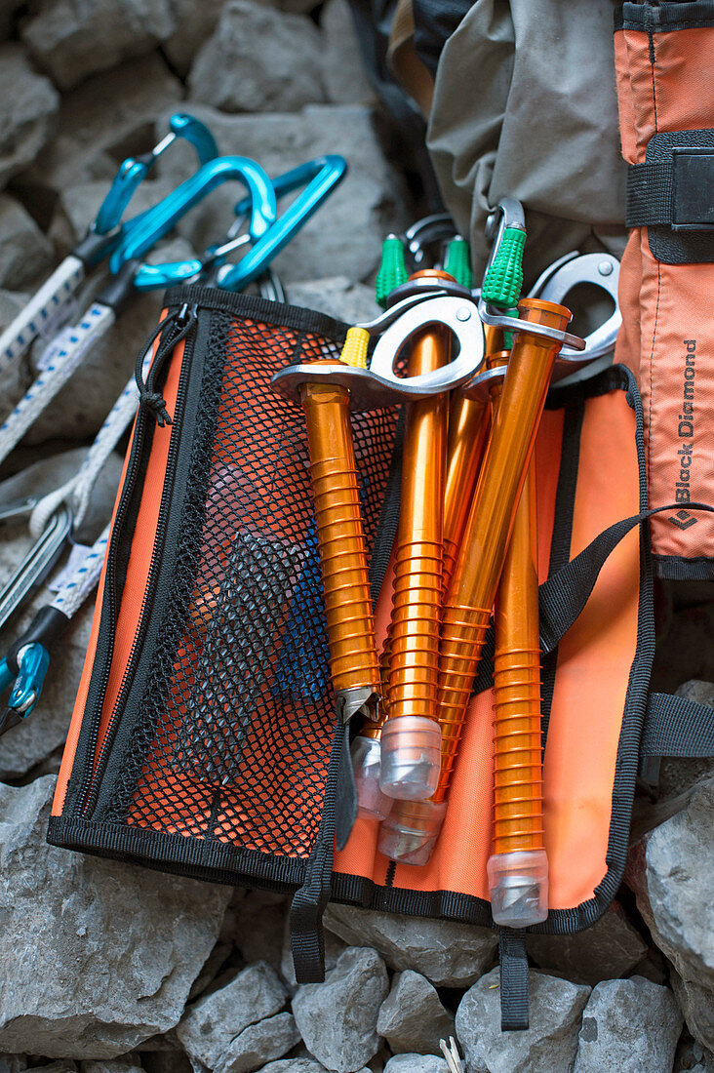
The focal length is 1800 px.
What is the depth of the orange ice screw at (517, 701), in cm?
65.8
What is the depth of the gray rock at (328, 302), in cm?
80.9
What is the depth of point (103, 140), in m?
0.886
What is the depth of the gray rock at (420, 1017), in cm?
67.4
